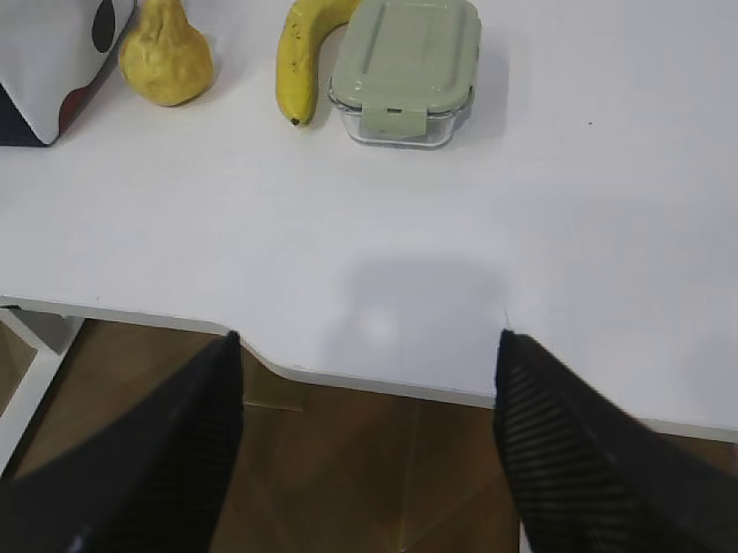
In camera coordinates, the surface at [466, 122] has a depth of 46 cm.
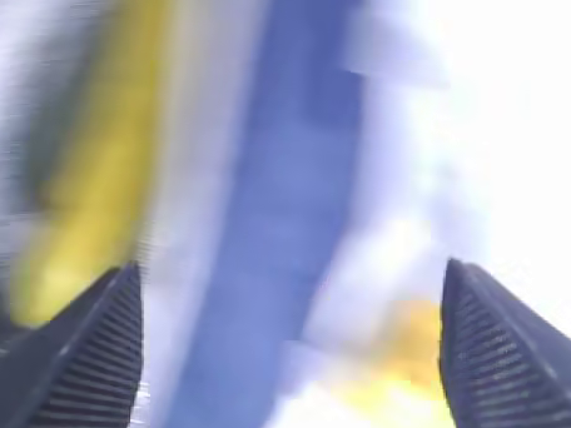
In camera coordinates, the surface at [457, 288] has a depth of 11 cm.
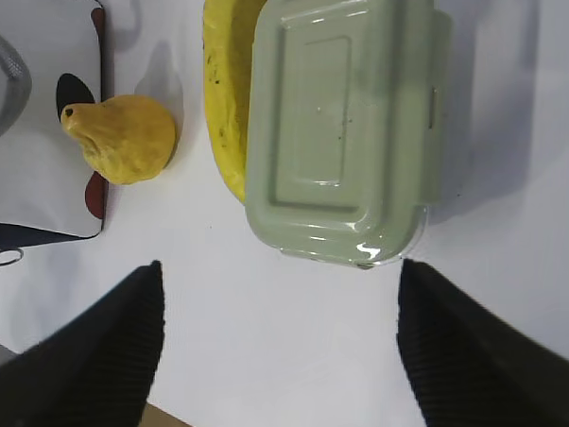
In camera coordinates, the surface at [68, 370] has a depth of 7 cm.
